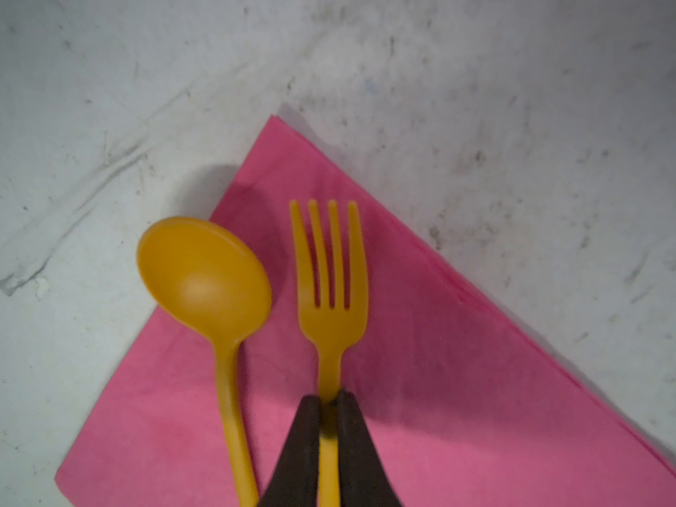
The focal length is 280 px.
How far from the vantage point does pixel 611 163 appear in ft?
0.246

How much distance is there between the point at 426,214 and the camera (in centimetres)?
8.4

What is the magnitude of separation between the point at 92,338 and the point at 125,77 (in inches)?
3.78

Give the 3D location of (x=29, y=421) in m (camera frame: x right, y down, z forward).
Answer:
(-0.150, 0.076, 0.134)

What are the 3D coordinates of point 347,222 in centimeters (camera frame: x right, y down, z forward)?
(0.3, -0.9, 8.4)

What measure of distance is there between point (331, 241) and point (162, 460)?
0.395 feet

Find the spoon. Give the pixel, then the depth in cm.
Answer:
(206, 281), 8.5 cm

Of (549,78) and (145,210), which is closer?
(549,78)

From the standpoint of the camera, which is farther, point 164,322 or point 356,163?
point 164,322

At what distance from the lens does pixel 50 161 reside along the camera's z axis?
0.096 metres

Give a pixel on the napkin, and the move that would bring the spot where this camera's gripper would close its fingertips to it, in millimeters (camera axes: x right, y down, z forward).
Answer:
(451, 395), offset (42, -5, -1)

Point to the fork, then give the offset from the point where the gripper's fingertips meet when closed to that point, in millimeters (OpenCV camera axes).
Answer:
[331, 324], offset (3, -27, -6)

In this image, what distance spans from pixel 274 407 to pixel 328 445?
0.023m

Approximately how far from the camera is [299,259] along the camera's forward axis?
86 millimetres

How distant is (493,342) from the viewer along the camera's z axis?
0.089m

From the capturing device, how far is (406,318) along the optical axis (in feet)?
0.294

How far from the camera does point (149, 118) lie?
0.087 metres

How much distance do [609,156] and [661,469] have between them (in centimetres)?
9.1

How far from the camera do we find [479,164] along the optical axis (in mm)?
79
